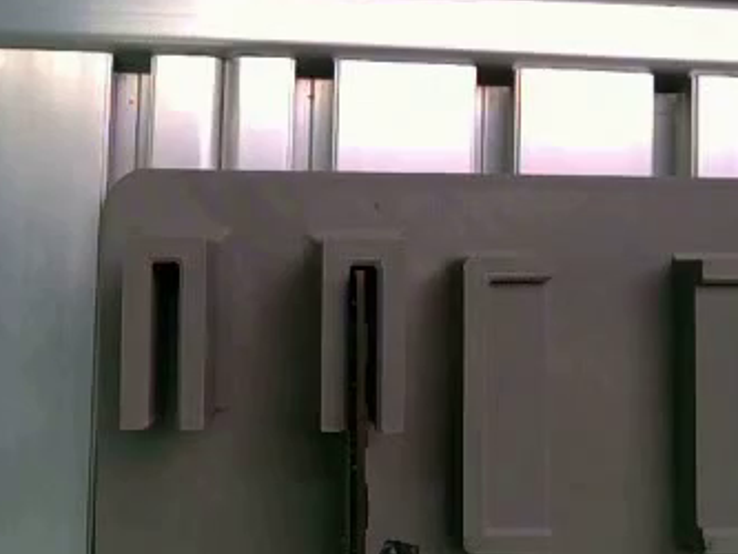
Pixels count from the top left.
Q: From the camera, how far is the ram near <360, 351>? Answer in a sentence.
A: The scene depth at the ram near <360, 351> is 16.2 cm.
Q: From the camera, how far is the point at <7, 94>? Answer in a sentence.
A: The scene depth at the point at <7, 94> is 18.1 cm.
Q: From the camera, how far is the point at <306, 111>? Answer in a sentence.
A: The scene depth at the point at <306, 111> is 19.0 cm.
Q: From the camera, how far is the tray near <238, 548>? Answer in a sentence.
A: The scene depth at the tray near <238, 548> is 18.2 cm.
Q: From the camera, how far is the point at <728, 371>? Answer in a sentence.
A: The scene depth at the point at <728, 371> is 18.2 cm.
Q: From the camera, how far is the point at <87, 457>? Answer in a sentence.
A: The scene depth at the point at <87, 457> is 18.2 cm.
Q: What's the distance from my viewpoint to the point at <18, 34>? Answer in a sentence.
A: The point at <18, 34> is at a depth of 18.1 cm.
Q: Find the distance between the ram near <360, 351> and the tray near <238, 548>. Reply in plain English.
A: Straight-line distance, the ram near <360, 351> to the tray near <238, 548>: 5.3 cm.
